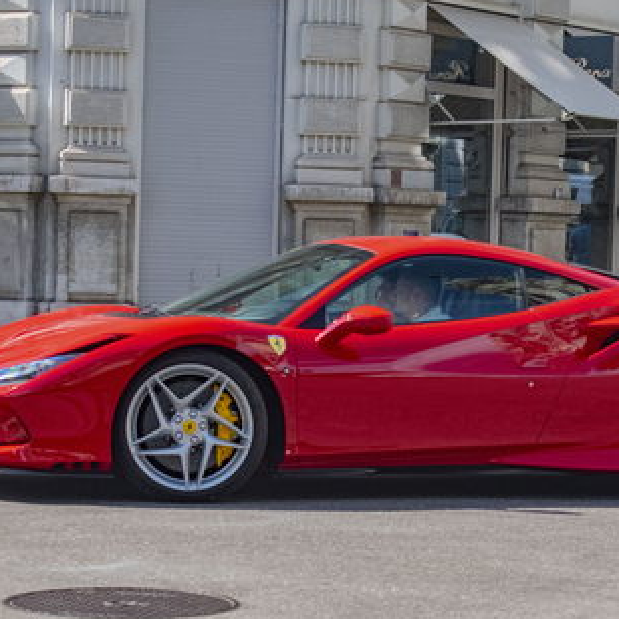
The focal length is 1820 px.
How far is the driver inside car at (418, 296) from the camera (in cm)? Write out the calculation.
Edges: (394, 309), (443, 309)
Real span ≈ 22.8 cm
Span in the image = 443 - 394 = 49 px
Distance from the camera = focal length × real span / span in the image = 1820 × 22.8 / 49 = 846.9 cm
